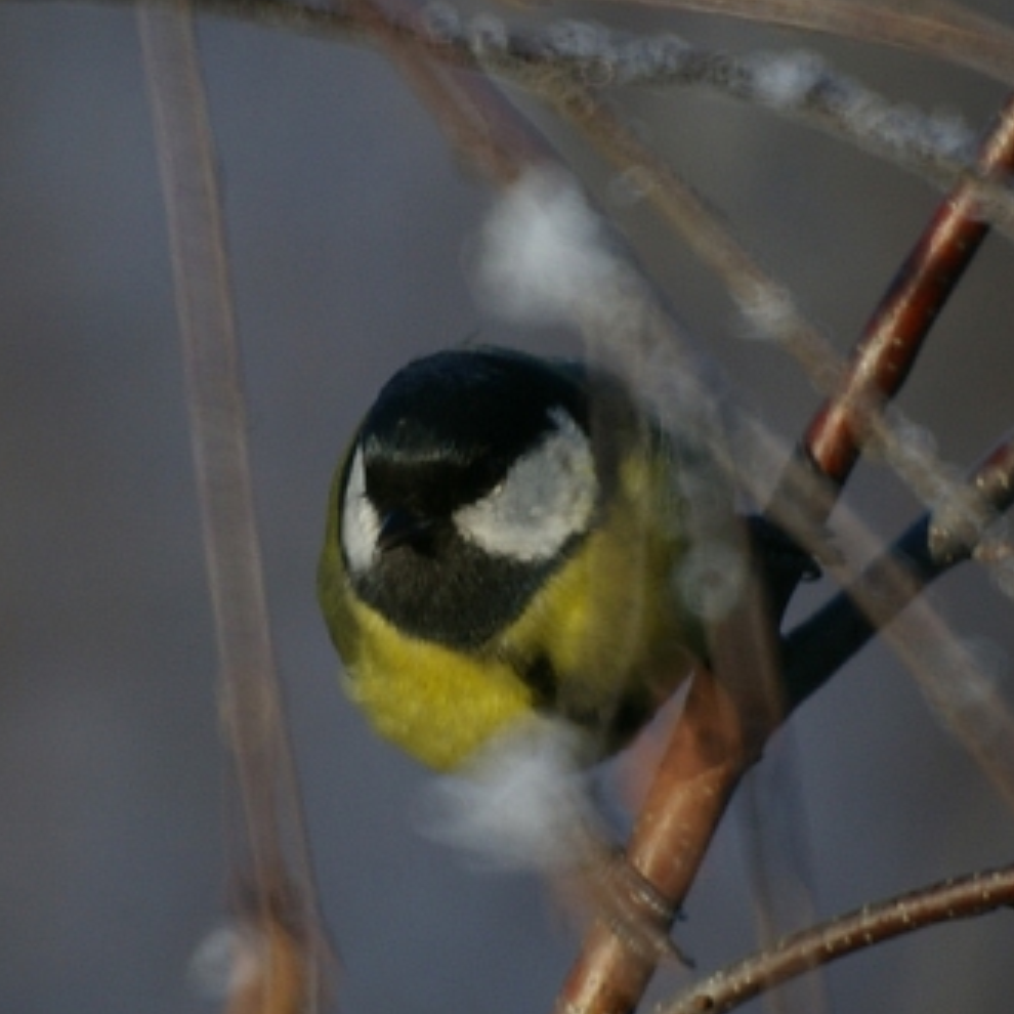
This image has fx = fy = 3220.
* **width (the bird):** 6.0 cm
